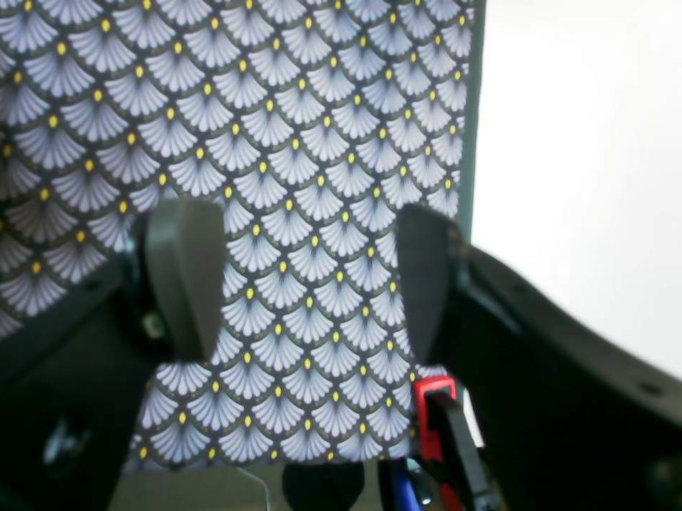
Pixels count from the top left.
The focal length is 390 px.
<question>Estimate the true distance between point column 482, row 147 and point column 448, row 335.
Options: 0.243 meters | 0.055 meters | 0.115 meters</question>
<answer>0.243 meters</answer>
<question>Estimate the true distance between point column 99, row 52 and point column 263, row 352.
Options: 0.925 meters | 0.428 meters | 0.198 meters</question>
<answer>0.198 meters</answer>
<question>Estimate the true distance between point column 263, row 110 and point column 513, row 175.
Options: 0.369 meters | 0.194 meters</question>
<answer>0.194 meters</answer>
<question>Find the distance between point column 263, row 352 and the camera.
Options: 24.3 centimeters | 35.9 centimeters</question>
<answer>24.3 centimeters</answer>
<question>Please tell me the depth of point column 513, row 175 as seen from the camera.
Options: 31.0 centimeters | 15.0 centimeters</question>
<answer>31.0 centimeters</answer>
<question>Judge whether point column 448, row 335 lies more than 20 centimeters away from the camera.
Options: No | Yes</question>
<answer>No</answer>
